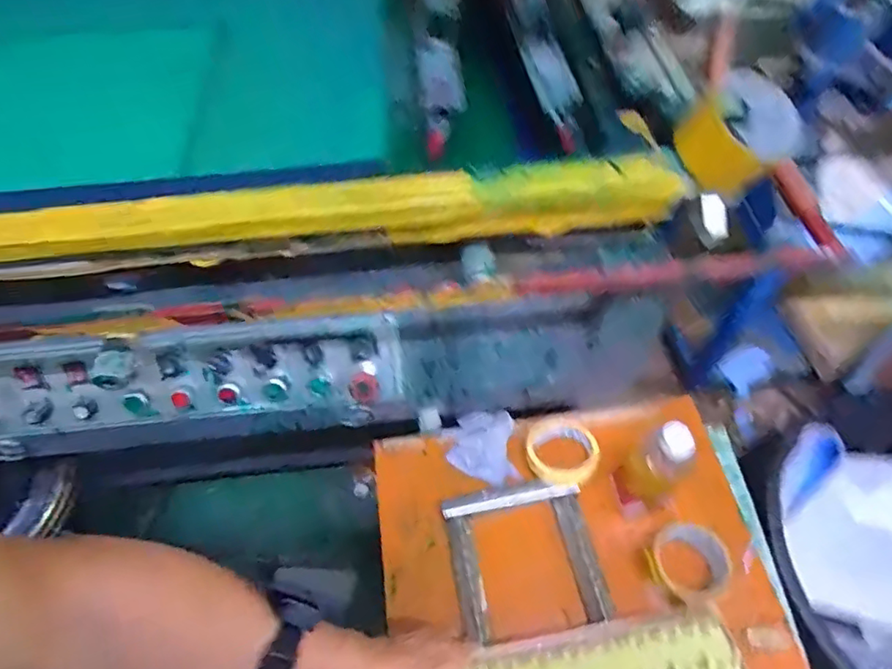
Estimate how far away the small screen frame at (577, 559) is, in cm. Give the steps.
Edge pixels: (457, 497), (484, 644)
Physical size ~ 18.5 cm
Size in pixels = sqrt((484 - 457)**2 + (644 - 497)**2) = 149 px
Focal length ~ 560 px
Distance from the camera = focal length * physical size / size in pixels = 560 * 18.5 / 149 = 69.5 cm
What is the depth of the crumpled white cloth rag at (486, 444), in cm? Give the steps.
Edge pixels: (441, 433), (513, 433)
Physical size ~ 9.8 cm
Size in pixels = 513 - 441 = 72 px
Distance from the camera = focal length * physical size / size in pixels = 560 * 9.8 / 72 = 76.2 cm
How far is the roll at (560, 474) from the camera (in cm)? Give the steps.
Edge pixels: (524, 450), (600, 450)
Physical size ~ 10.2 cm
Size in pixels = 600 - 524 = 76 px
Distance from the camera = focal length * physical size / size in pixels = 560 * 10.2 / 76 = 75.2 cm
